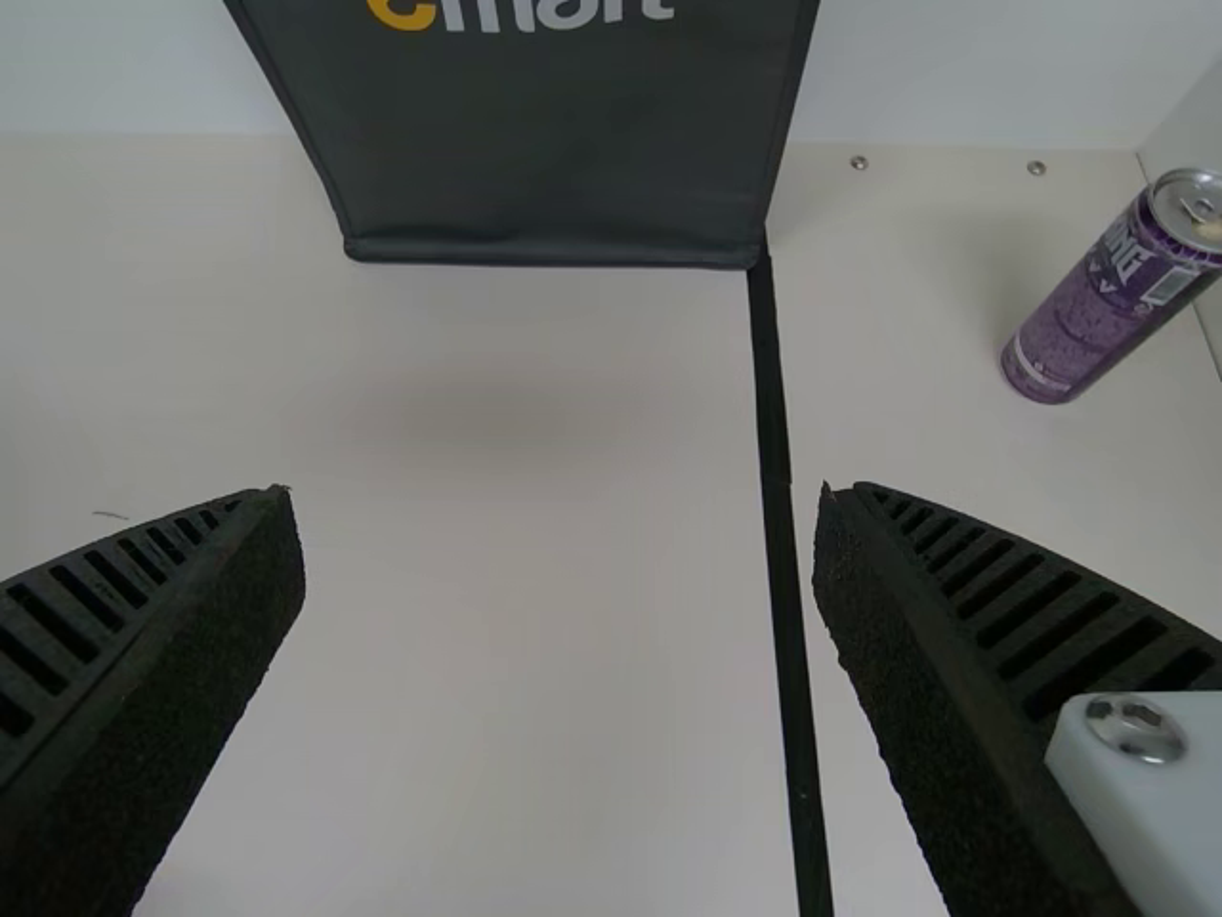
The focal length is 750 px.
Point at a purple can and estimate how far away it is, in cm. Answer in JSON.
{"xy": [1104, 306], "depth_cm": 41.0}
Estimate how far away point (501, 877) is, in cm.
37.9
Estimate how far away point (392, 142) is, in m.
0.45
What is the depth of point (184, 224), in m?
0.56
